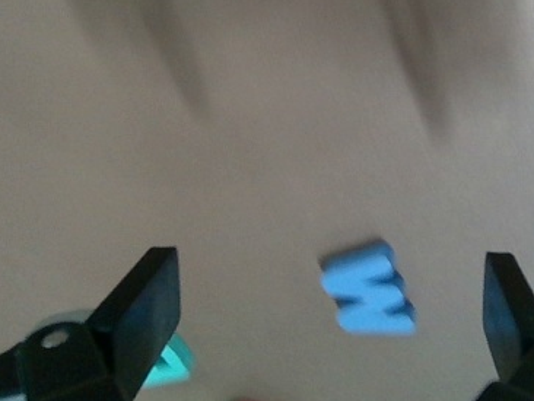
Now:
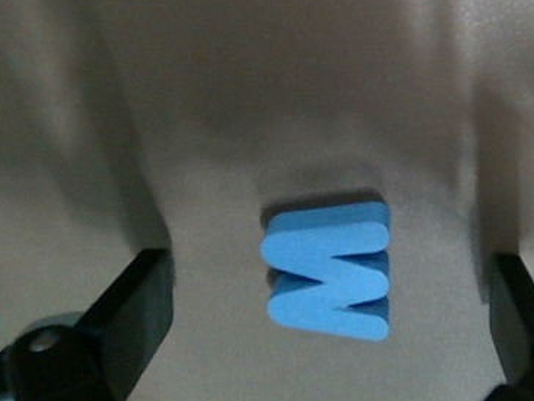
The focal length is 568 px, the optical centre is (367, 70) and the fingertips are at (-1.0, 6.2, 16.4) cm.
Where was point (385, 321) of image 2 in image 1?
[412, 320]
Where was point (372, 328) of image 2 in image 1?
[405, 327]
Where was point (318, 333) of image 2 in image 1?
[374, 335]
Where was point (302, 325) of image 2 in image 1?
[363, 331]
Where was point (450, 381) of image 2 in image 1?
[471, 357]
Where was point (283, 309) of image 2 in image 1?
[348, 323]
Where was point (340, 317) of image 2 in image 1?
[382, 322]
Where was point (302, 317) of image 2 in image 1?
[361, 325]
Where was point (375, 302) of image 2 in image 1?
[401, 309]
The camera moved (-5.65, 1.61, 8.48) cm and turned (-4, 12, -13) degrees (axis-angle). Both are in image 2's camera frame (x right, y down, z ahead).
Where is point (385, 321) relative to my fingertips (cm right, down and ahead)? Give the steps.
Same point in image 1: (412, 320)
Lens distortion: small
Corrected for the turn = (412, 320) rotated by (4, -12, 13) degrees = (241, 268)
Parallax in x = 241 − 385 = -144 px
Pixels from centre = 241 − 367 = -126 px
Depth = (focal length × move right − pixels from centre × move ahead) / parallax = (568 × (-5.65) − (-126) × 8.48) / (-144) = (-3209.2 − (-1068.48)) / (-144) = -2140.72 / (-144) = 14.9 cm
Right of the camera = (x − centre x) × depth / focal length = (385 − 367) × 14.9 / 568 = 0.5 cm
Down from the camera = (y − centre y) × depth / focal length = (321 − 70) × 14.9 / 568 = 6.6 cm
Offset = (right, down, depth) − fingertips = (0.5, 6.6, 14.9) − (-1.0, 6.2, 16.4) = (1.5, 0.4, -1.5) cm
Between the fingers? yes
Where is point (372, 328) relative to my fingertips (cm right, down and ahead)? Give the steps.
Same point in image 1: (405, 327)
Lens distortion: small
Corrected for the turn = (405, 327) rotated by (4, -12, 13) degrees = (233, 273)
Parallax in x = 233 − 372 = -139 px
Pixels from centre = 233 − 367 = -134 px
Depth = (focal length × move right − pixels from centre × move ahead) / parallax = (568 × (-5.65) − (-134) × 8.48) / (-139) = (-3209.2 − (-1136.32)) / (-139) = -2072.88 / (-139) = 14.9 cm
Right of the camera = (x − centre x) × depth / focal length = (372 − 367) × 14.9 / 568 = 0.1 cm
Down from the camera = (y − centre y) × depth / focal length = (328 − 70) × 14.9 / 568 = 6.8 cm
Offset = (right, down, depth) − fingertips = (0.1, 6.8, 14.9) − (-1.0, 6.2, 16.4) = (1.1, 0.6, -1.5) cm
Between the fingers? yes
